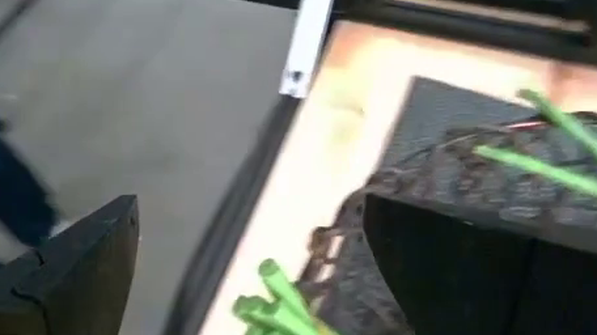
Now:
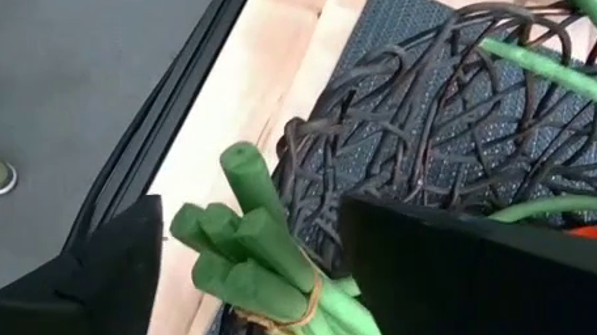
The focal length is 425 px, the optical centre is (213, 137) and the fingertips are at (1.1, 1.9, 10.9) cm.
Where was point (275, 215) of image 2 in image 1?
[292, 304]
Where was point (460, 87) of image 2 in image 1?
[474, 181]
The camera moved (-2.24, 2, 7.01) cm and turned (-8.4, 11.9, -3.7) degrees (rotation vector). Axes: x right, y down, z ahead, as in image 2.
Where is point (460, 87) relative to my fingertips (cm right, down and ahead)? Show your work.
Same point in image 1: (474, 181)
Lens distortion: small
Without the rotation = (474, 181) rotated by (8.4, -11.9, 3.7) degrees = (363, 130)
Parallax in x = 363 - 460 = -97 px
Pixels from centre = 363 - 213 = 150 px
Depth = (focal length × move right - pixels from centre × move ahead) / parallax = (425 × (-2.24) - 150 × 7.01) / (-97) = (-952 - 1051.5) / (-97) = -2003.5 / (-97) = 20.7 cm
Right of the camera = (x - centre x) × depth / focal length = (460 - 213) × 20.7 / 425 = 12.0 cm
Down from the camera = (y - centre y) × depth / focal length = (87 - 137) × 20.7 / 425 = -2.4 cm
Offset = (right, down, depth) - fingertips = (12.0, -2.4, 20.7) - (1.1, 1.9, 10.9) = (10.9, -4.3, 9.8) cm
If I closed now, would that point be between the fingertips? no
